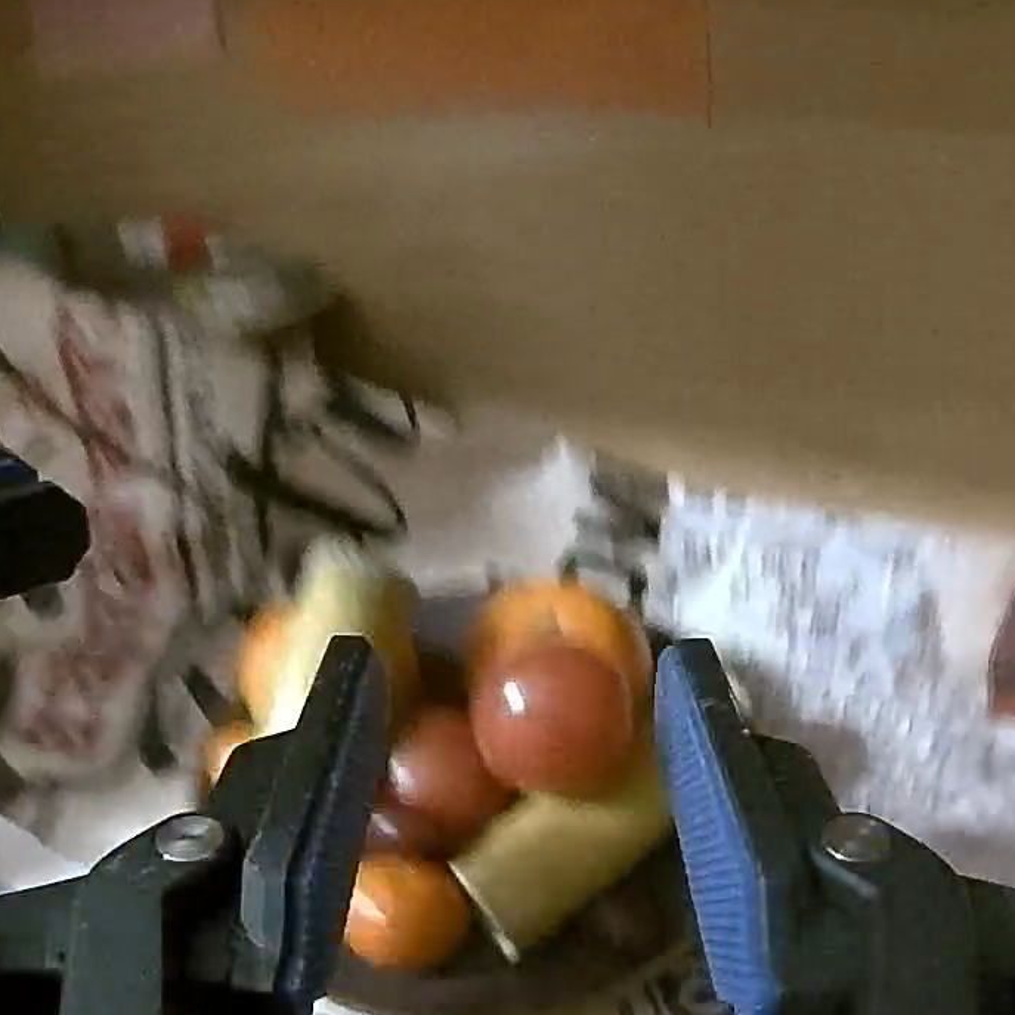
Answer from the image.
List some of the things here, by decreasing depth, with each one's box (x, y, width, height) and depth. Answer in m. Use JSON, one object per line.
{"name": "orange fruit", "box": [235, 600, 59, 118], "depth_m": 0.310}
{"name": "orange fruit", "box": [467, 578, 185, 133], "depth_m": 0.309}
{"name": "red tomato", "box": [386, 706, 128, 146], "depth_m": 0.262}
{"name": "red tomato", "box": [365, 798, 93, 60], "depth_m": 0.254}
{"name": "red tomato", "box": [471, 641, 166, 157], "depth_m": 0.243}
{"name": "orange fruit", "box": [344, 852, 127, 119], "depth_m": 0.232}

